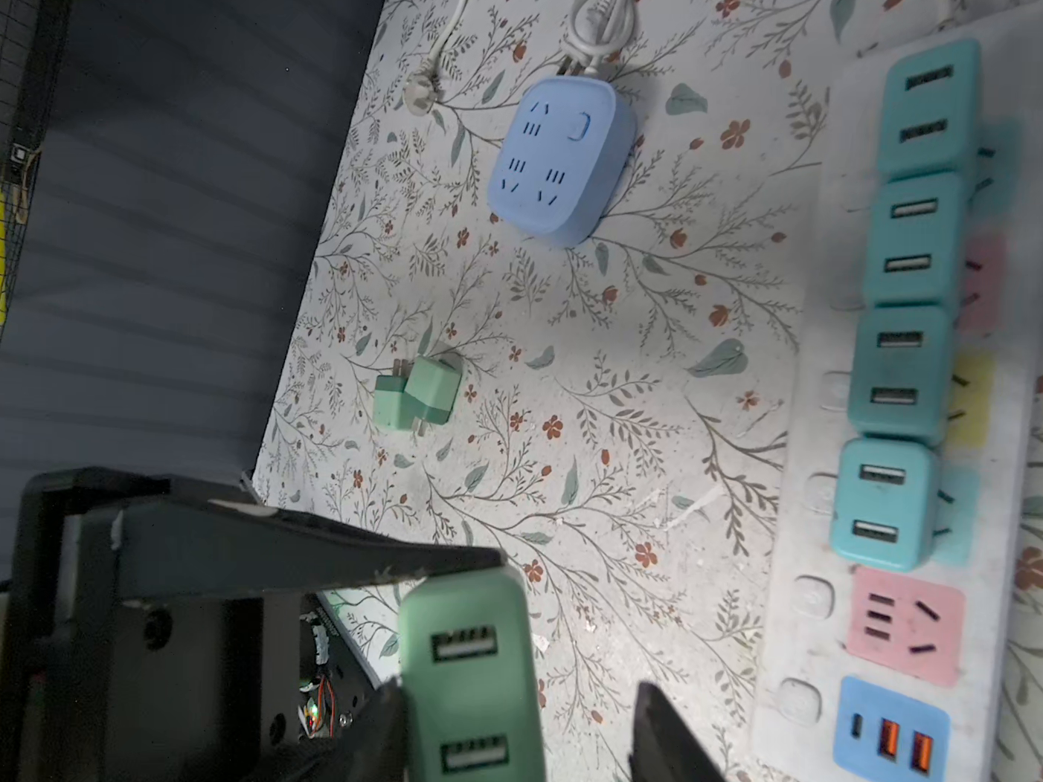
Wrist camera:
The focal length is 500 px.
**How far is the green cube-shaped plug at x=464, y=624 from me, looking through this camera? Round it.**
Looks like 10 centimeters.

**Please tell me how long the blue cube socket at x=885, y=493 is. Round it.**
Looks like 4 centimeters.

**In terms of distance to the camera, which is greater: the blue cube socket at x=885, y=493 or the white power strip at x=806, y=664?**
It would be the white power strip.

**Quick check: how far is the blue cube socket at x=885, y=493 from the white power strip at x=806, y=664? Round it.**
About 9 centimeters.

